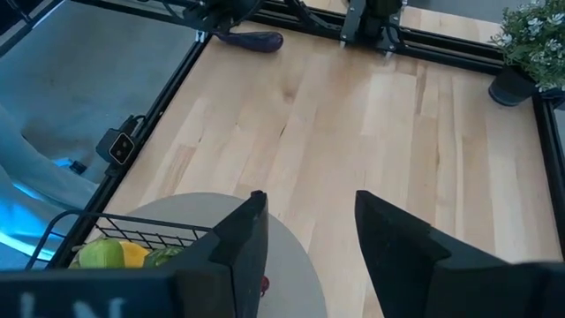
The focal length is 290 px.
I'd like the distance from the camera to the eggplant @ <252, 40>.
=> roughly 63.0 centimetres
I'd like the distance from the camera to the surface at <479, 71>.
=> roughly 63.4 centimetres
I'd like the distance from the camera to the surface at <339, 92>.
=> roughly 59.4 centimetres
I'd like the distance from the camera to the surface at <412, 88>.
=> roughly 60.5 centimetres
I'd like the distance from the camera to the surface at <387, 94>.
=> roughly 59.4 centimetres
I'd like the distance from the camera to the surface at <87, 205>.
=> roughly 44.3 centimetres
